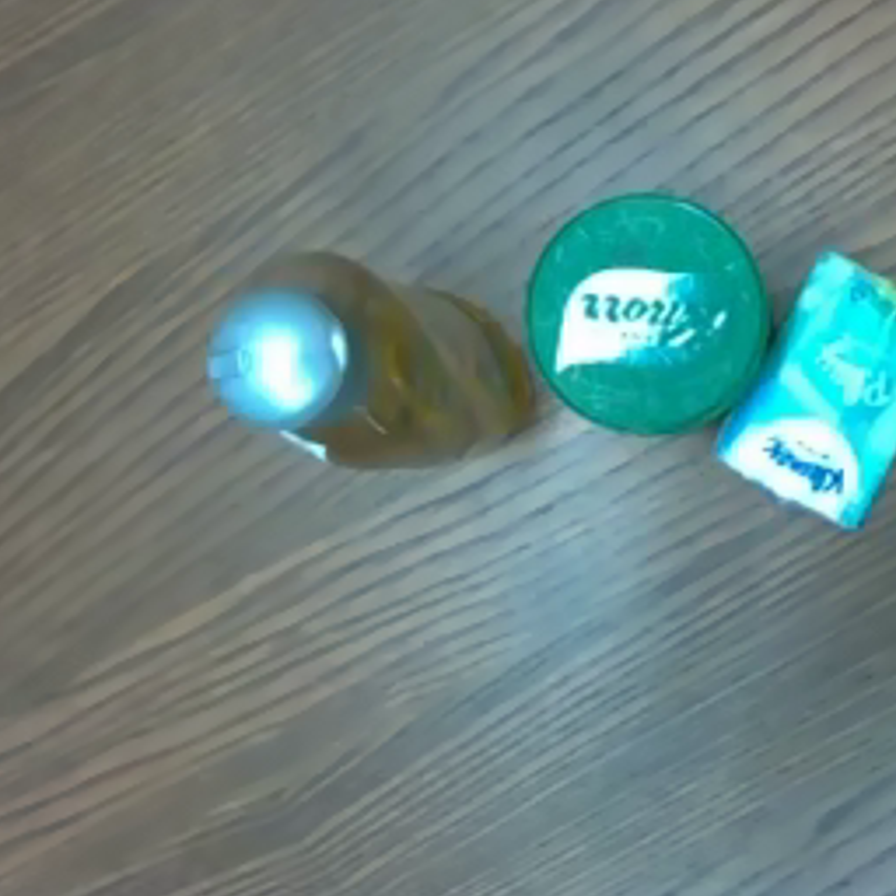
**Question:** Width across the green-lidded jar at (649, 302), please. Use m.
**Answer:** 0.063 m

**Question:** Camera-to-small teal pack at (820, 425) range (m)?
**Answer:** 0.347 m

**Question:** For the log: distance between the bottle at (362, 362) and the green-lidded jar at (649, 302) (m)?
**Answer:** 0.089 m

**Question:** Say the depth of the green-lidded jar at (649, 302). Use m.
**Answer:** 0.297 m

